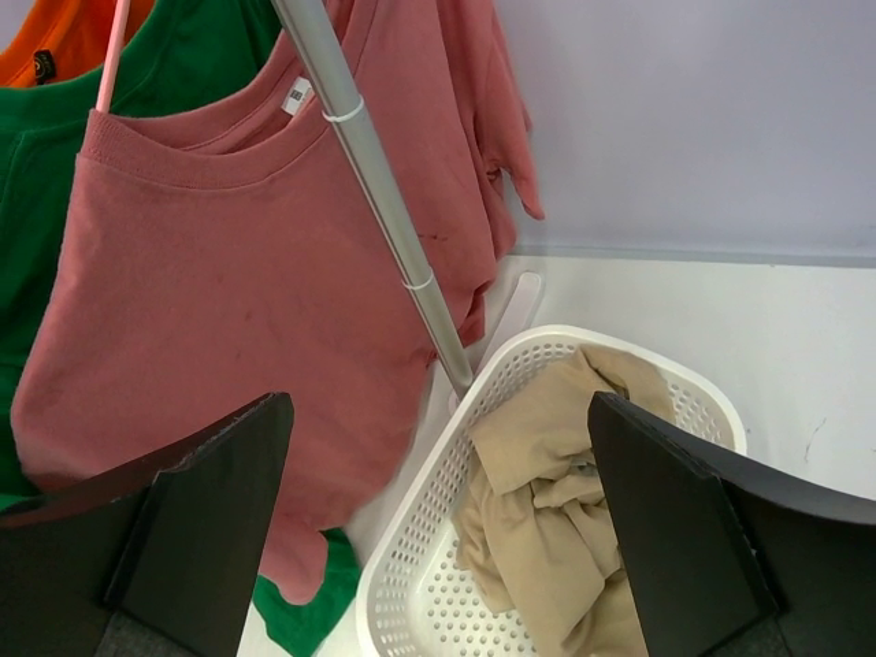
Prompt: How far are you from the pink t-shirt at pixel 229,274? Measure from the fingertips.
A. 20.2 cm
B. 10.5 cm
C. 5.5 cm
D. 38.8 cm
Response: A.

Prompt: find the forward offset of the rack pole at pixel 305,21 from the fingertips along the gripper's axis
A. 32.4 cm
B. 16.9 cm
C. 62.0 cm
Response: B.

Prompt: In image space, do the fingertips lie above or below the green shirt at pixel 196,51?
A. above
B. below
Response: B.

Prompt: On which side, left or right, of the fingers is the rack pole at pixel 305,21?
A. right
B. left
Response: B.

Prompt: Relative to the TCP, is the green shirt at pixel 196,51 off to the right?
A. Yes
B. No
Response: B.

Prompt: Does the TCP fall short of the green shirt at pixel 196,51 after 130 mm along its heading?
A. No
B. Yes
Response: B.

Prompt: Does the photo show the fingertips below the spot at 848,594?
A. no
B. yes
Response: A.

